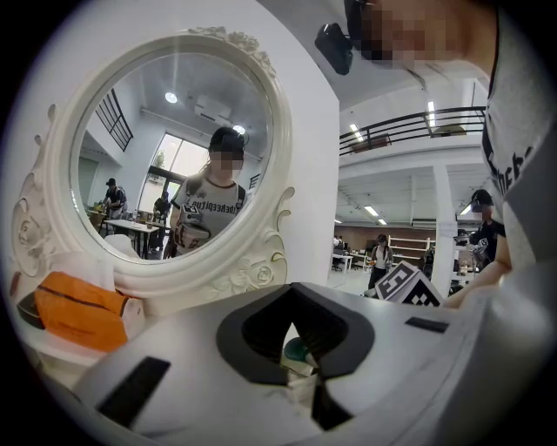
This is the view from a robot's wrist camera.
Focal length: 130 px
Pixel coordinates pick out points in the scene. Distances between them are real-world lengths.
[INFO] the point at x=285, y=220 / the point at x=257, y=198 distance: 117 mm.
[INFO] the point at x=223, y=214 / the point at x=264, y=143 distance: 199 mm.
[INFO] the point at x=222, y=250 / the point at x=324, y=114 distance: 645 mm.
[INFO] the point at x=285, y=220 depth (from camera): 360 mm.
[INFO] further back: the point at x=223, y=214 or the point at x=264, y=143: The point at x=264, y=143.
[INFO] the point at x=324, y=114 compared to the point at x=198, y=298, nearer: The point at x=198, y=298.
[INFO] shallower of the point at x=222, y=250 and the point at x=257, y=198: The point at x=222, y=250.
